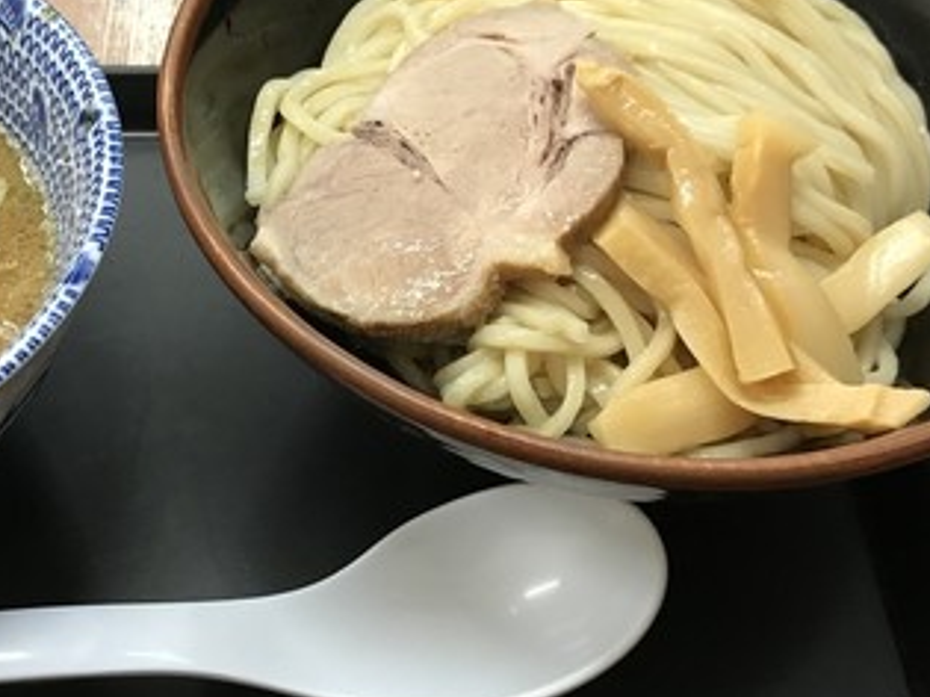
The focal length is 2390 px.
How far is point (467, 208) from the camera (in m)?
0.45
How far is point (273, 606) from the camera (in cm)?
42.0
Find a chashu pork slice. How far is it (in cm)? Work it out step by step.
Position in the image: (450, 181)
Opposite edges: (302, 305), (603, 48)
Size in pixels = √((603 − 302)² + (305 − 48)²) = 396 px
True size ≈ 7.4 cm
Depth = focal length × true size / size in pixels = 2390 × 7.4 / 396 = 44.7 cm
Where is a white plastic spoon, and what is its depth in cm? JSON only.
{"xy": [320, 645], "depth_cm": 41.5}
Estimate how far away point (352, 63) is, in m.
0.49
